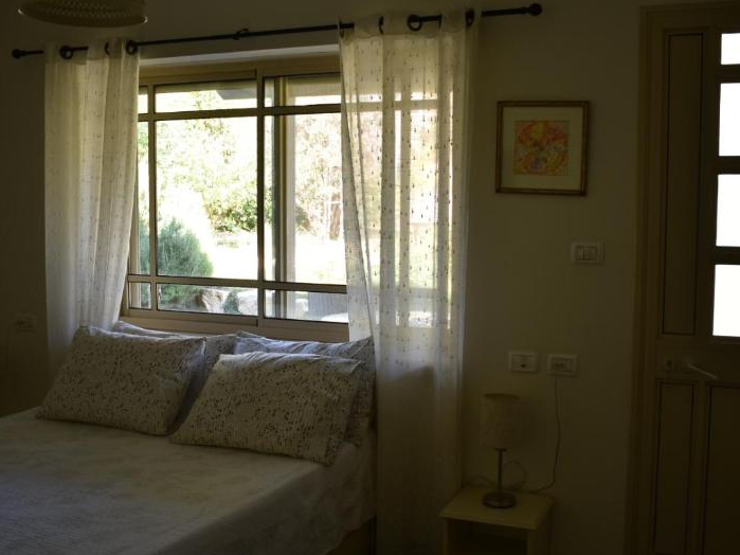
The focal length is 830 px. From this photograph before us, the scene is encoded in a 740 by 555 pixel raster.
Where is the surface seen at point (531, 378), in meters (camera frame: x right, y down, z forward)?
(0.65, 0.40, 3.31)

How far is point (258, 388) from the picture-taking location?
317cm

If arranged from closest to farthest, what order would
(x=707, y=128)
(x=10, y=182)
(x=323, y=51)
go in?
(x=707, y=128) < (x=323, y=51) < (x=10, y=182)

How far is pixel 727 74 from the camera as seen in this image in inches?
116

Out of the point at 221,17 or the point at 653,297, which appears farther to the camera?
the point at 221,17

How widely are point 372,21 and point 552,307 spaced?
135 centimetres

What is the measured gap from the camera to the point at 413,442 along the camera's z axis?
337cm

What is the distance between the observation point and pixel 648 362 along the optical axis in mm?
3109

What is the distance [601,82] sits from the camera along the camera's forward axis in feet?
10.3

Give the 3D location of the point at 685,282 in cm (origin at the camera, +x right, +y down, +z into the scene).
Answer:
(117, 2, 305)

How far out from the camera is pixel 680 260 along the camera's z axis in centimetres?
306

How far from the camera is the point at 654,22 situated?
3.03m

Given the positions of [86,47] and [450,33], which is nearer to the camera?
[450,33]

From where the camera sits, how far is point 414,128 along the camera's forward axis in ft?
10.8

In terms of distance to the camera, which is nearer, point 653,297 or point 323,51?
point 653,297

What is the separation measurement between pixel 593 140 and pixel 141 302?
7.99ft

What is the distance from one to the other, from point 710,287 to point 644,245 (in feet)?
0.92

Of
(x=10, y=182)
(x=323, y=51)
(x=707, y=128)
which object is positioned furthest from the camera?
(x=10, y=182)

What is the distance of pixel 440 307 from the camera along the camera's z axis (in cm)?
329

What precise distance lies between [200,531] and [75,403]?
1352 millimetres

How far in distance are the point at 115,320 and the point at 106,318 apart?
0.05 meters

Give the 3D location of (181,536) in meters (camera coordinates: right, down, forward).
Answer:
(-0.52, 0.72, 2.32)

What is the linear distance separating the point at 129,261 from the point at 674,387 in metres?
2.72
